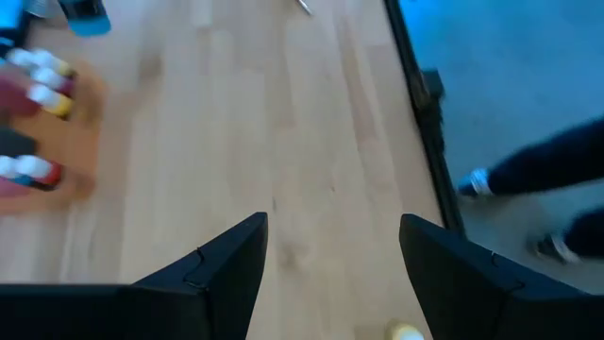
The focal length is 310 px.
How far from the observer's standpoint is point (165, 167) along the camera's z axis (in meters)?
0.50

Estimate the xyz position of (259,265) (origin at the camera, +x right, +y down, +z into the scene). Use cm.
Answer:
(-1.4, 2.9, 9.4)

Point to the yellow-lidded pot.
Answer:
[406, 332]

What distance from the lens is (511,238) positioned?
1190mm

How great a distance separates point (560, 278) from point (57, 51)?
166.5cm

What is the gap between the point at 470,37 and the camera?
150.7 cm

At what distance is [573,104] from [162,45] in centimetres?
165.5

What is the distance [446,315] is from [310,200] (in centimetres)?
38.0

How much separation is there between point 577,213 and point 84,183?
5.285ft

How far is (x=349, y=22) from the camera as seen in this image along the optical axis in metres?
0.56

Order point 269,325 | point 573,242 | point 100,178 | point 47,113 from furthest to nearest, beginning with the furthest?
point 573,242 → point 47,113 → point 100,178 → point 269,325

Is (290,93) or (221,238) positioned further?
(290,93)

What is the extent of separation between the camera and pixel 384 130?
48.3 centimetres

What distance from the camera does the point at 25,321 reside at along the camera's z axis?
3.6 cm

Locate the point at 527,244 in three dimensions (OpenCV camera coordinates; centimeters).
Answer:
(86.6, 27.6, 117.8)

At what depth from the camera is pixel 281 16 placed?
22.78 inches

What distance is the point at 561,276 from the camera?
1.13 m

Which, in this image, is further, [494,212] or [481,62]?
[481,62]
